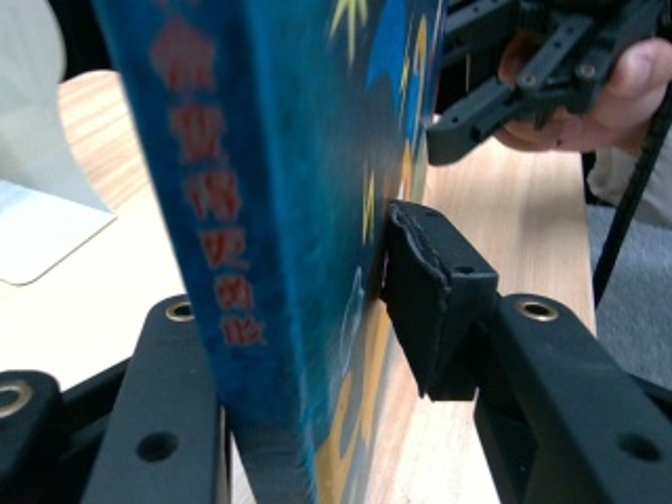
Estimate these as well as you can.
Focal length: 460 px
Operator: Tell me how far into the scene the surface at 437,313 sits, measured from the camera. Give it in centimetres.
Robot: 8.3 centimetres or so.
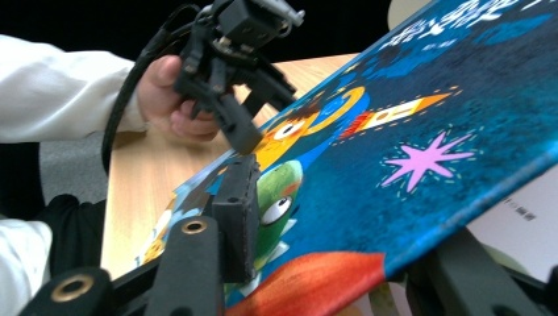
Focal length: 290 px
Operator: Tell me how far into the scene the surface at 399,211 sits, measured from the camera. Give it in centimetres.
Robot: 6.5 centimetres or so.
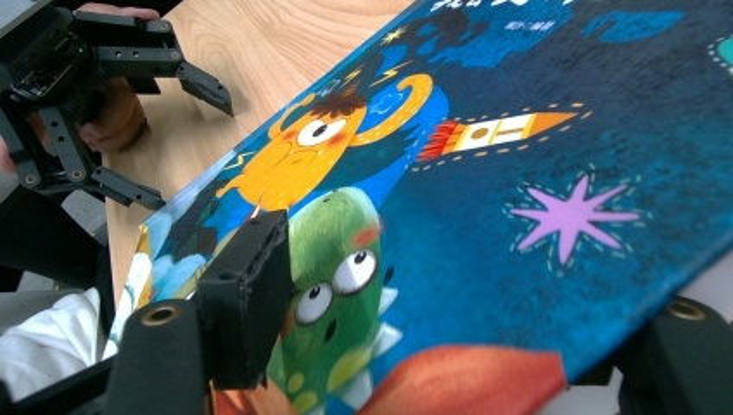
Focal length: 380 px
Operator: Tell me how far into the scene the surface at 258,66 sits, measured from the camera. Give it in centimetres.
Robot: 28.2 centimetres or so.
